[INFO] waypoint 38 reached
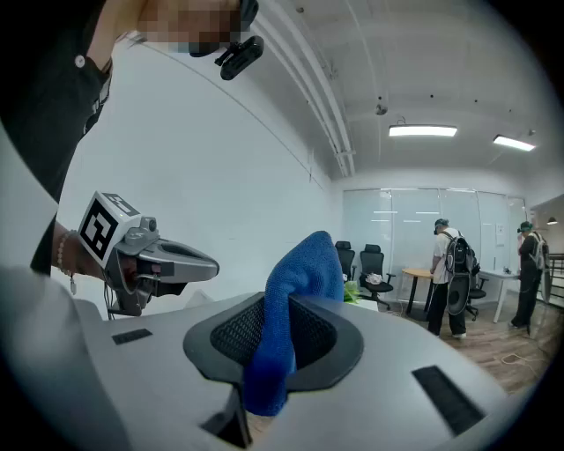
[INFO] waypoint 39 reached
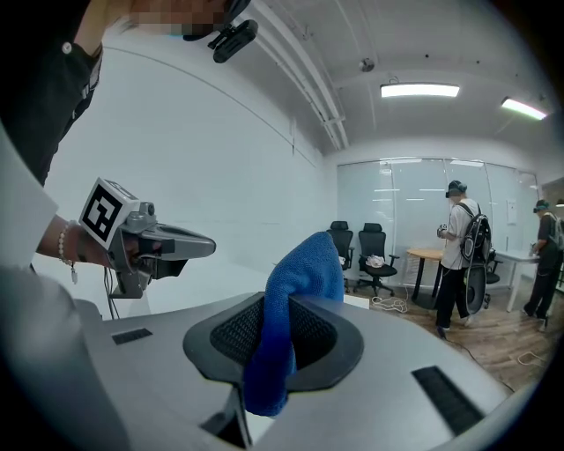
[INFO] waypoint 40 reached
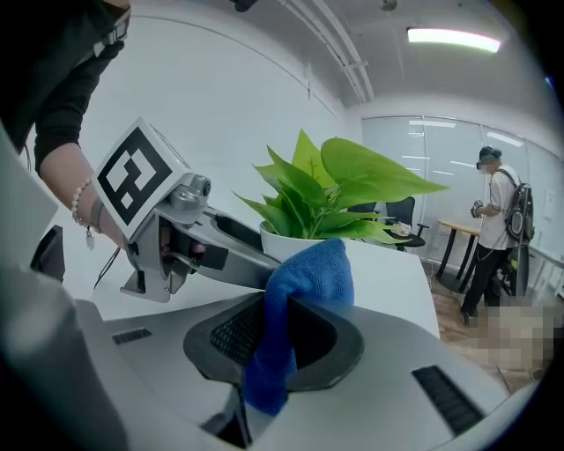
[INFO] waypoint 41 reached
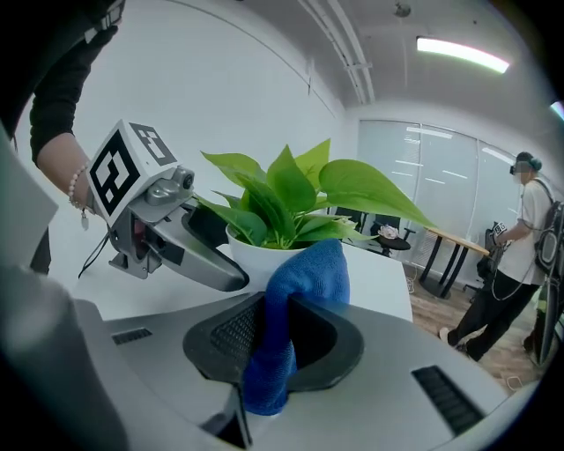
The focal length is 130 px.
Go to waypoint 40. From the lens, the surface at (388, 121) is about 1.53 m away.
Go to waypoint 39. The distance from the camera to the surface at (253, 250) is 1.16 m.
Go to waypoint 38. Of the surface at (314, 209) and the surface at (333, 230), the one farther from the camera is the surface at (333, 230).
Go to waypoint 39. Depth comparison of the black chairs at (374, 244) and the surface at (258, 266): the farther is the black chairs at (374, 244).
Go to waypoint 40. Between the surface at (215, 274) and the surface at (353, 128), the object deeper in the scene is the surface at (353, 128).
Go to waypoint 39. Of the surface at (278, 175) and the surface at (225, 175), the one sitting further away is the surface at (278, 175).
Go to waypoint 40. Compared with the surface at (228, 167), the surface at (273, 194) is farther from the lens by 0.30 m.
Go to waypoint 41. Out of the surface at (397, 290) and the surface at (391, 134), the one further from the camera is the surface at (391, 134).
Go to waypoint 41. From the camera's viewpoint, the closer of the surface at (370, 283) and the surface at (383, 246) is the surface at (370, 283).
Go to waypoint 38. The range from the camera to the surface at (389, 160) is 2.31 m.
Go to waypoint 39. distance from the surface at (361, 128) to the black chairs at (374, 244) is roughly 2.36 m
